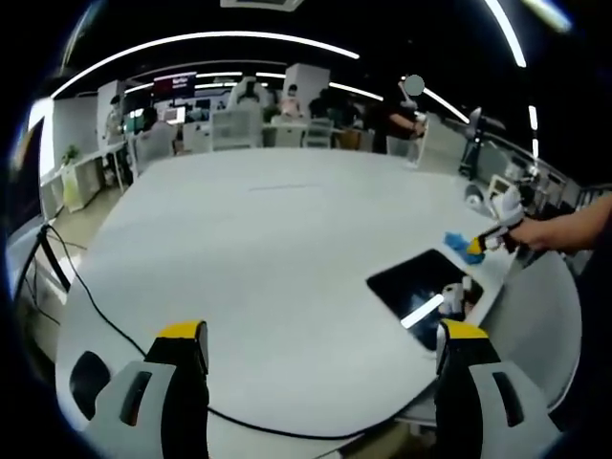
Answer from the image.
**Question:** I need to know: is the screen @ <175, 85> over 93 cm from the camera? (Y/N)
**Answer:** Y

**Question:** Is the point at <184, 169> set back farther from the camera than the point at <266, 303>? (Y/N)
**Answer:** Y

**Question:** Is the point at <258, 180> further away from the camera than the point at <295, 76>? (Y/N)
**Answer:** N

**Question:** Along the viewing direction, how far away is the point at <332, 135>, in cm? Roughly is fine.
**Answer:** around 351 cm

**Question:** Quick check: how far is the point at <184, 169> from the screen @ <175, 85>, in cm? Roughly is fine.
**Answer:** around 269 cm

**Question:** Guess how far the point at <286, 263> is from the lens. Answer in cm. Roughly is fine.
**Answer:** around 33 cm

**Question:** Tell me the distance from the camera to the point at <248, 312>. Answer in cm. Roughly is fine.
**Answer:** around 24 cm

